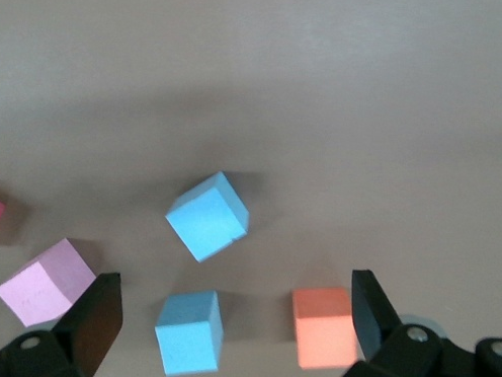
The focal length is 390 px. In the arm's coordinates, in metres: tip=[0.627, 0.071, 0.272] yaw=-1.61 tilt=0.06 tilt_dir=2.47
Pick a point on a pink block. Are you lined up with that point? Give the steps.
Pink block: pixel (45, 288)
Spot straight below the gripper: (259, 147)
Error right in the picture ≈ -0.226 m
Error up in the picture ≈ -0.139 m
Picture right, in the arm's axes = (cos(yaw), sin(yaw)) = (cos(-1.61), sin(-1.61)) = (-0.039, -0.999)
Picture up, in the arm's axes = (-sin(yaw), cos(yaw)) = (0.999, -0.039)
Move = error right * picture right + error up * picture up = -0.226 * (-0.039, -0.999) + (-0.139) * (0.999, -0.039) = (-0.130, 0.231) m
Goal = tip + move = (0.627, 0.071) + (-0.130, 0.231) = (0.497, 0.302) m
Distance to move = sqrt((-0.130)^2 + 0.231^2) = 0.265 m
Lined up (within 0.02 m)? 0.265 >= 0.02, so no
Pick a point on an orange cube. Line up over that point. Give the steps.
Orange cube: pixel (326, 338)
Spot straight below the gripper: (259, 147)
Error right in the picture ≈ 0.072 m
Error up in the picture ≈ -0.197 m
Picture right, in the arm's axes = (cos(yaw), sin(yaw)) = (cos(-1.61), sin(-1.61)) = (-0.039, -0.999)
Picture up, in the arm's axes = (-sin(yaw), cos(yaw)) = (0.999, -0.039)
Move = error right * picture right + error up * picture up = 0.072 * (-0.039, -0.999) + (-0.197) * (0.999, -0.039) = (-0.200, -0.064) m
Goal = tip + move = (0.627, 0.071) + (-0.200, -0.064) = (0.427, 0.007) m
Distance to move = sqrt((-0.200)^2 + (-0.064)^2) = 0.210 m
Lined up already (within 0.02 m)? 0.210 >= 0.02, so no
